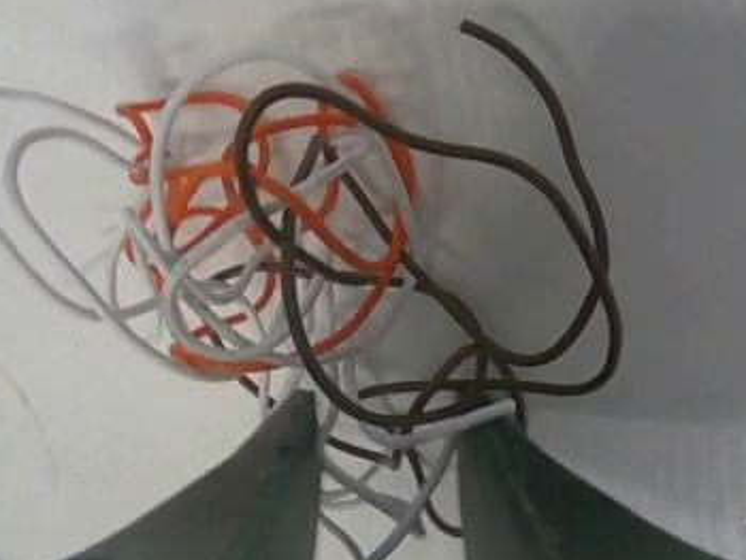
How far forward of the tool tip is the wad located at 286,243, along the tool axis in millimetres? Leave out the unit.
11
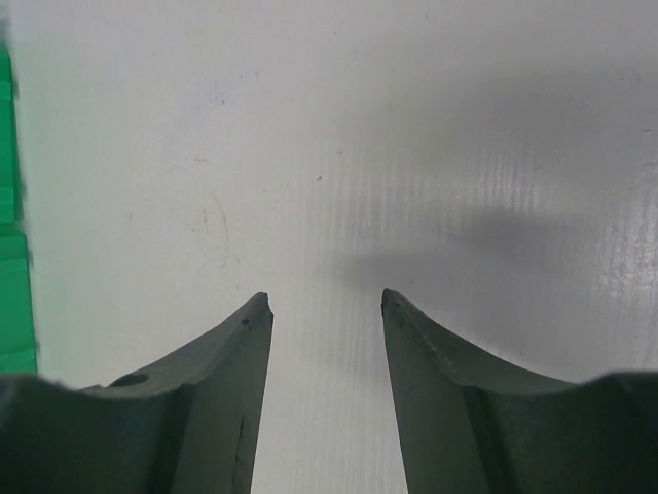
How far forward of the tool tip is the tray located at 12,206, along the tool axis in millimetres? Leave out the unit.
177
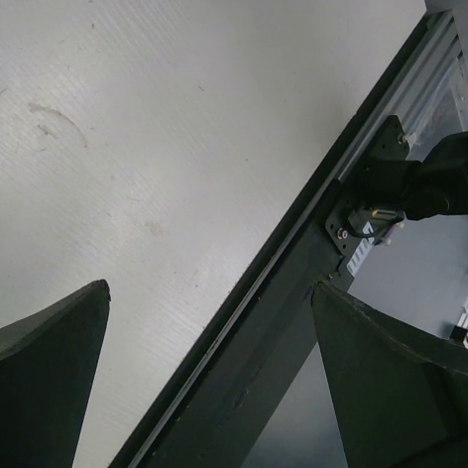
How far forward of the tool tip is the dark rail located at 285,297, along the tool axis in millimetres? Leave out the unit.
159
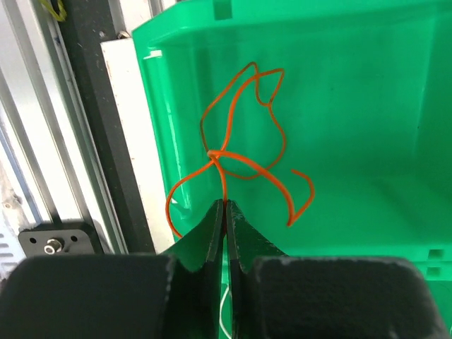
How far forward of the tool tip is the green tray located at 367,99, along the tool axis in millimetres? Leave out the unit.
66
